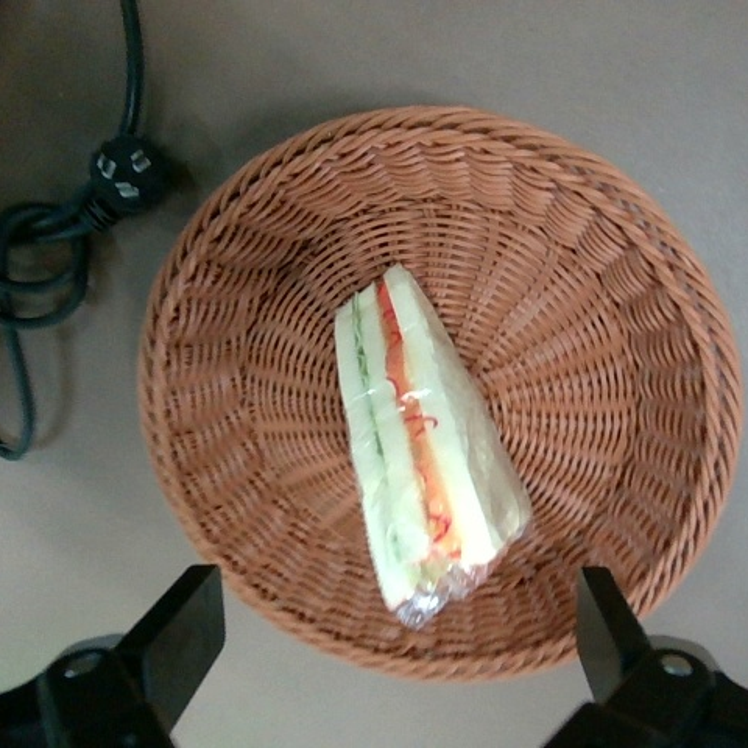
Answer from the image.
Question: sideways and vertical correction to aim the gripper at the basket seen at column 633, row 310?
A. left 10.4 centimeters, down 6.4 centimeters
B. left 10.4 centimeters, up 6.4 centimeters
C. right 10.4 centimeters, down 6.4 centimeters
D. right 10.4 centimeters, up 6.4 centimeters
Answer: D

Question: Work out how much the end effector should move sideways and vertically to point at the sandwich seen at column 423, row 452.
Answer: right 0.2 centimeters, up 1.0 centimeters

Question: The basket seen at column 633, row 310 — how far ahead of the fingertips along the approach axis?
A. 21.9 centimeters
B. 14.8 centimeters
Answer: B

